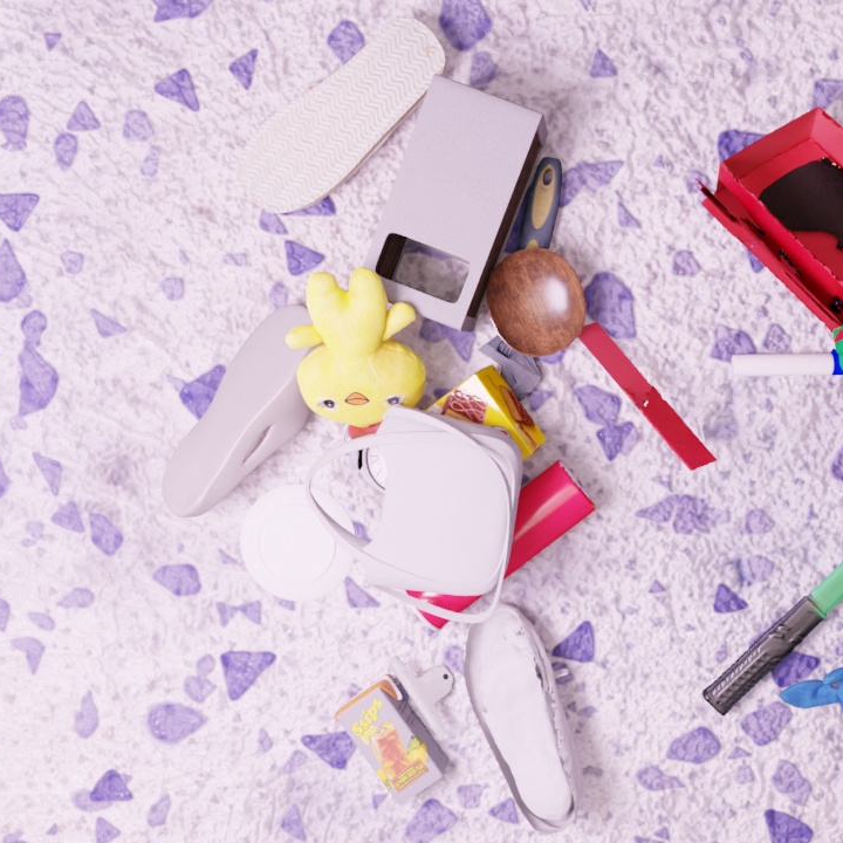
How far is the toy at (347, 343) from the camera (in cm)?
110.1
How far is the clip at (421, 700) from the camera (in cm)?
121.1
